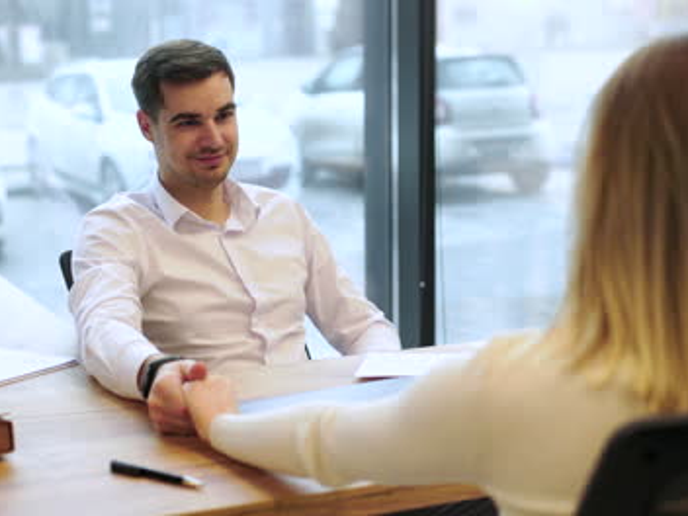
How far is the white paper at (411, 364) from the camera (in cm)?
224.2
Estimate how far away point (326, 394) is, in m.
2.05
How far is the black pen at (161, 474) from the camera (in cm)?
171.2
